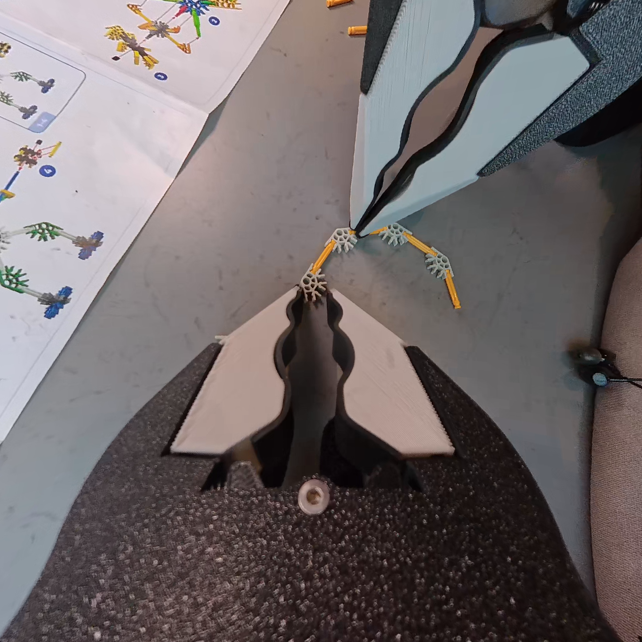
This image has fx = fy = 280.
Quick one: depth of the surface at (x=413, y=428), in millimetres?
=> About 69 millimetres
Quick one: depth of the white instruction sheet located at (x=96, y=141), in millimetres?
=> About 148 millimetres
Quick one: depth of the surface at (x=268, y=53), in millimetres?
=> About 187 millimetres
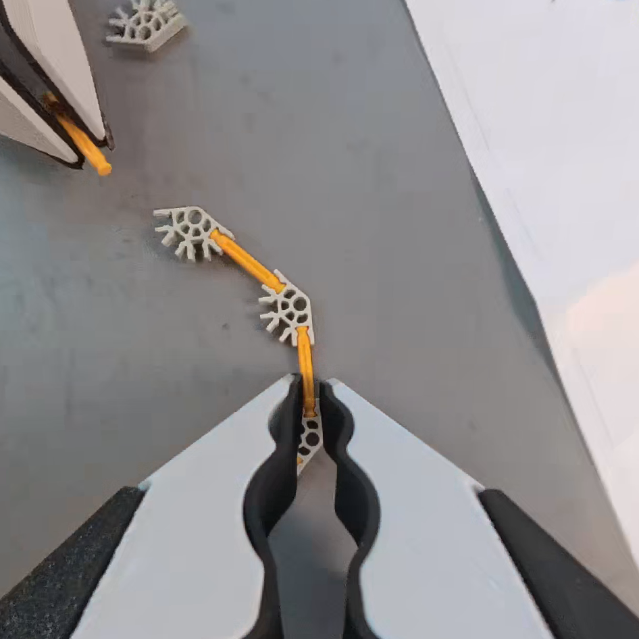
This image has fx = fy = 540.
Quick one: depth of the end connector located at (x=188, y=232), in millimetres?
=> About 167 millimetres
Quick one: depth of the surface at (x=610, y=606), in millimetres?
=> About 68 millimetres
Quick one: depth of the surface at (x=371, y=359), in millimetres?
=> About 155 millimetres
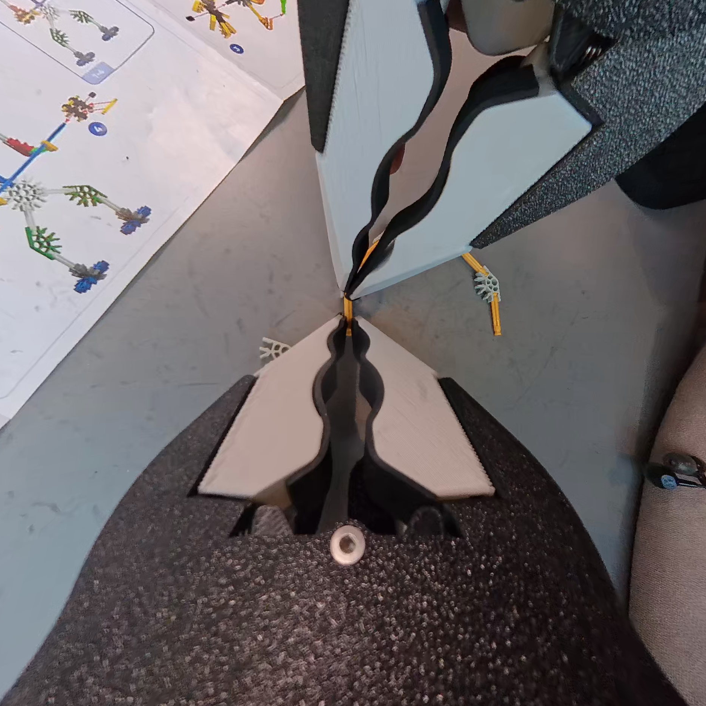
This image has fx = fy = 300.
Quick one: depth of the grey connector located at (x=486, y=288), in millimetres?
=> About 183 millimetres
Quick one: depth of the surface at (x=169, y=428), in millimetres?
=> About 126 millimetres
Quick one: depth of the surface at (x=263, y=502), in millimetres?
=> About 63 millimetres
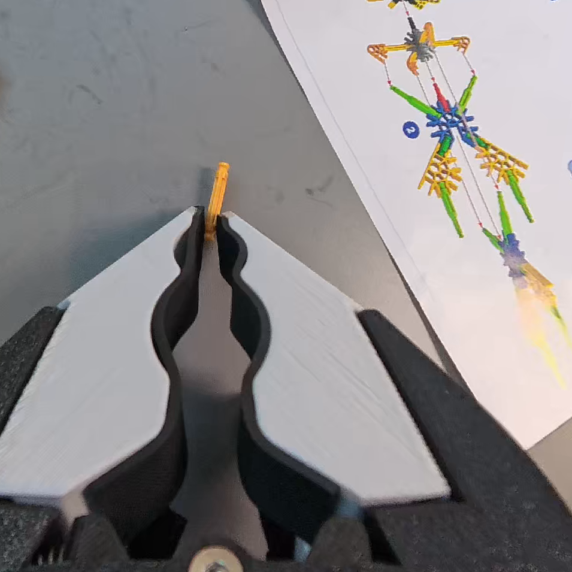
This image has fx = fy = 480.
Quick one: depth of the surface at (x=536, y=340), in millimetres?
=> About 188 millimetres
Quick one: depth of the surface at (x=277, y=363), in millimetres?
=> About 85 millimetres
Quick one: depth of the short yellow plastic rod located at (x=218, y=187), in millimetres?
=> About 151 millimetres
